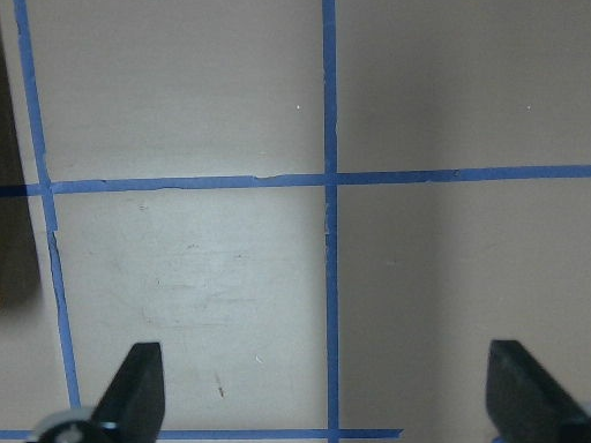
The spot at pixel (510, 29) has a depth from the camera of 42 centimetres.
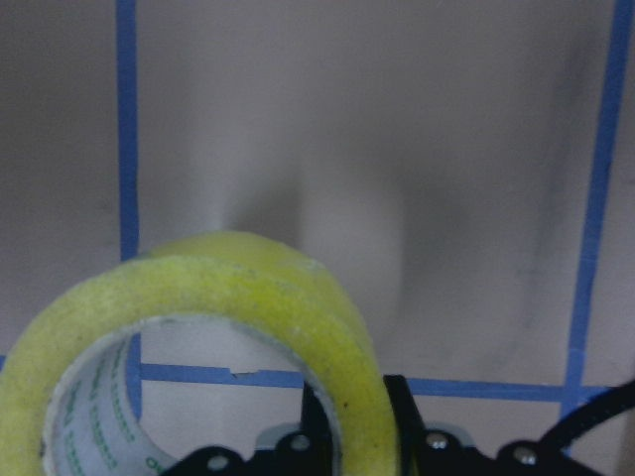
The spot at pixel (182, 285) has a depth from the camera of 11 centimetres.
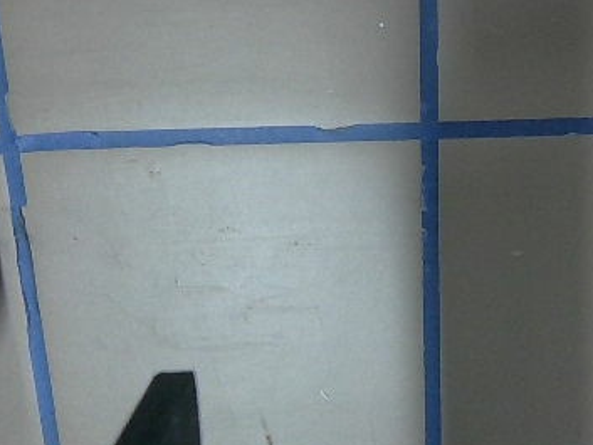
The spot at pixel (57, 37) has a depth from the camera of 44 centimetres.
